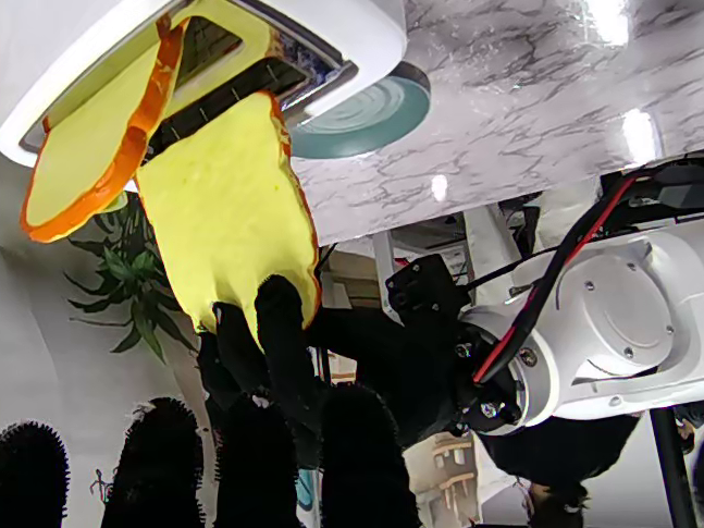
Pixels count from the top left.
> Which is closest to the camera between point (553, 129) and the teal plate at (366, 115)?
teal plate at (366, 115)
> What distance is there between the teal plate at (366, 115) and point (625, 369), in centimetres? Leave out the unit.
40.5
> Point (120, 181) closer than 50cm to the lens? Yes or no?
Yes
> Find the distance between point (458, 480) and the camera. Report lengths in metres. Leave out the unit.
4.055
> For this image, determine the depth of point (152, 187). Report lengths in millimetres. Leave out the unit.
334
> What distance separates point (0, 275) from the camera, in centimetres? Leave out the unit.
84.4
